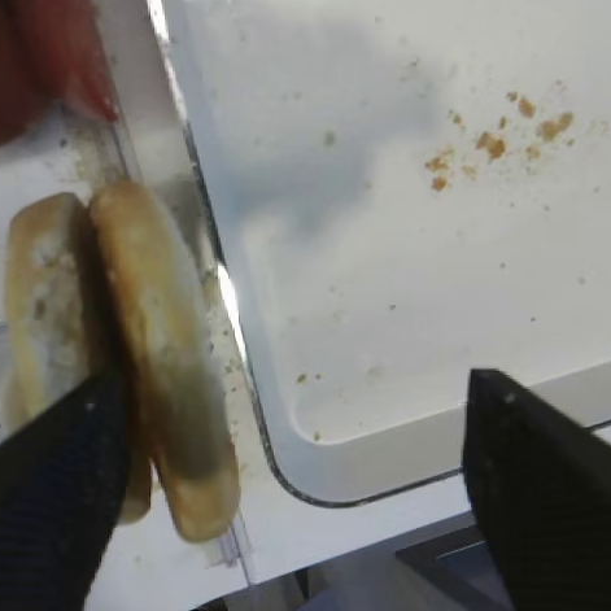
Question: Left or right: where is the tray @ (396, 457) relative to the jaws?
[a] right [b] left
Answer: a

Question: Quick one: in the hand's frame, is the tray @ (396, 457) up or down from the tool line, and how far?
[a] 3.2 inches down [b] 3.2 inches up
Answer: a

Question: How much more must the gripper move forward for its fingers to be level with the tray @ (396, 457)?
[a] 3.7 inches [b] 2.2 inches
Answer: a

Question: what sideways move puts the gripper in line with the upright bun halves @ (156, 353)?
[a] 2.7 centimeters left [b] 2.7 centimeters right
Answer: a

